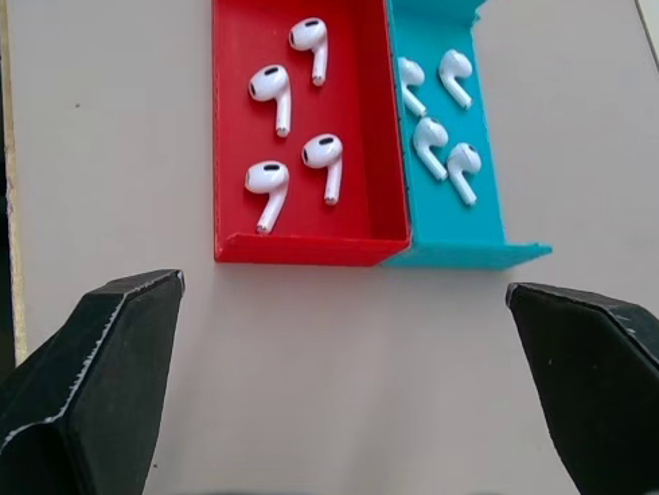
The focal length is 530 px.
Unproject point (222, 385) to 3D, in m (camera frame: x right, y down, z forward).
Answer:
(-0.040, 0.052, 0.198)

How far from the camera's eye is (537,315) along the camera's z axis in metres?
0.094

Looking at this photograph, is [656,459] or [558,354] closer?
[656,459]

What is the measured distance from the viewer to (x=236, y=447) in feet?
0.631

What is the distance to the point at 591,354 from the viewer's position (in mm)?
78

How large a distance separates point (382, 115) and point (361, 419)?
131 mm

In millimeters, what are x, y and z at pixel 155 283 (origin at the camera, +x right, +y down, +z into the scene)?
(-29, 6, 86)

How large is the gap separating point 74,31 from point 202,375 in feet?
0.507

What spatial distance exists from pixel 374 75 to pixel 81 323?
8.20 inches

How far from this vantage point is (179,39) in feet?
0.786

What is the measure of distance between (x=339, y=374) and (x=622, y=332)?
0.506ft

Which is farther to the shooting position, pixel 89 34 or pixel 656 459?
pixel 89 34

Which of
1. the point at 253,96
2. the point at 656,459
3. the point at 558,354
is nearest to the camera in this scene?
the point at 656,459

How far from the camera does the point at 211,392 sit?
0.643 ft

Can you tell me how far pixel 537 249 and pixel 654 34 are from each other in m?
0.249

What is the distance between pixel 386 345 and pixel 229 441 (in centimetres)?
7.7

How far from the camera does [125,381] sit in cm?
7.0

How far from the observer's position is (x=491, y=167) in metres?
0.280

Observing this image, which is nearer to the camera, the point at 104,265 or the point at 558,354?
the point at 558,354

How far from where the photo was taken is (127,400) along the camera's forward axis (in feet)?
0.231

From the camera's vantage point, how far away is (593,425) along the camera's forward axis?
7.9cm

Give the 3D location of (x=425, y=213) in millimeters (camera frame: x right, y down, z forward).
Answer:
(46, -16, 256)

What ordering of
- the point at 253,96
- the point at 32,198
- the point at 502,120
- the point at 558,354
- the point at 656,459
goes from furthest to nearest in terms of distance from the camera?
the point at 502,120, the point at 253,96, the point at 32,198, the point at 558,354, the point at 656,459
